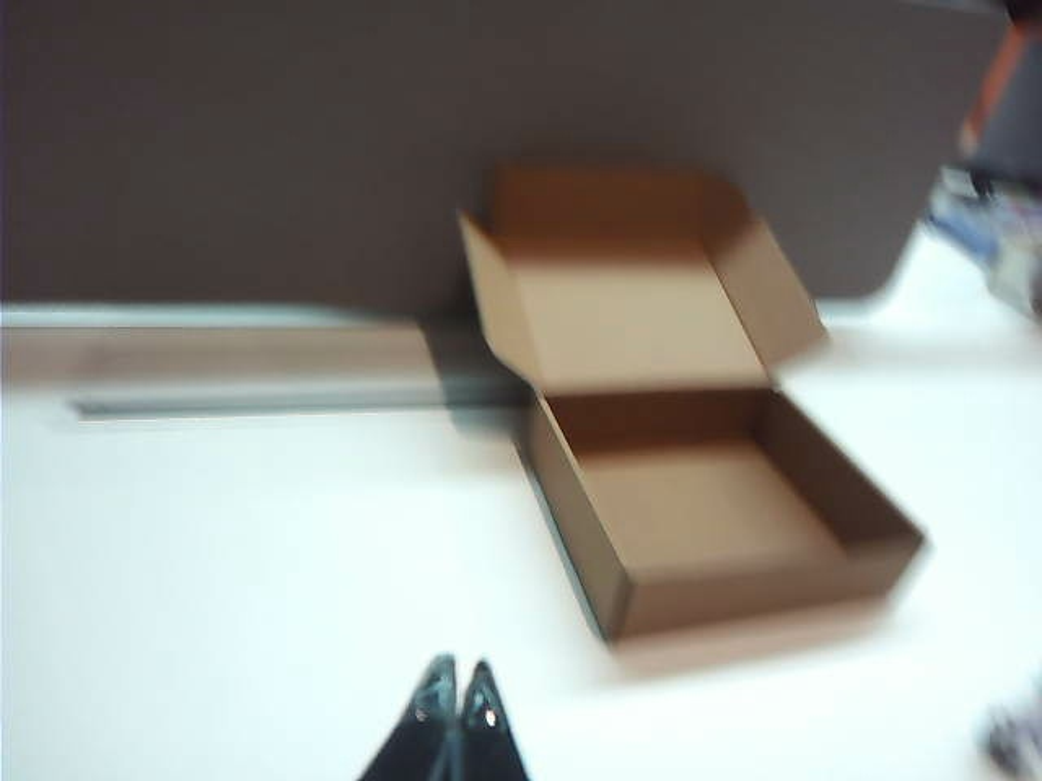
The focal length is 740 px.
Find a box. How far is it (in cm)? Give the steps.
Location: (645, 301)
Edge pixels: (529, 450), (821, 325)
Size in pixels = √((821 − 529)² + (450 − 325)²) = 318 px
Real size ≈ 26.2 cm
Distance from the camera = focal length × real size / size in pixels = 740 × 26.2 / 318 = 61.0 cm
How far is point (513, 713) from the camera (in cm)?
39.0
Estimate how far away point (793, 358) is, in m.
0.602
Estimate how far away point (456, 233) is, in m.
0.671
